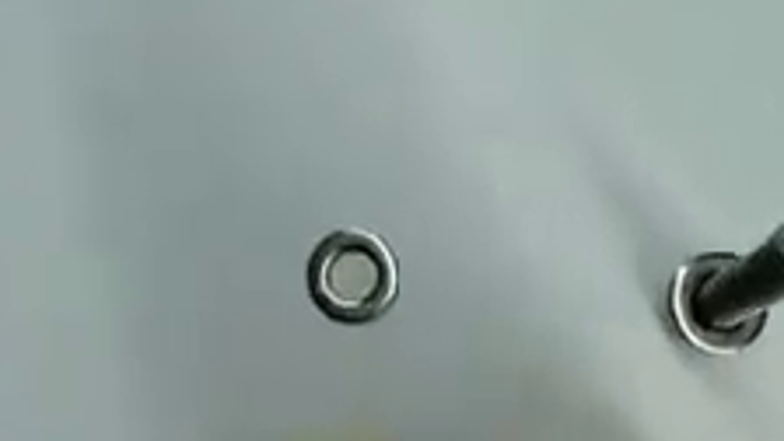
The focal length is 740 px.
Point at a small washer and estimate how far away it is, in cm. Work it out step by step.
Pixel: (341, 246)
Endpoints: (353, 229), (353, 323)
Size in pixels = 323 - 229 = 94 px
Actual size ≈ 2.0 cm
Depth = focal length × actual size / size in pixels = 740 × 2.0 / 94 = 15.7 cm
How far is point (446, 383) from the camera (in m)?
0.140
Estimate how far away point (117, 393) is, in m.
0.140
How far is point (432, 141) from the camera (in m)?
0.159
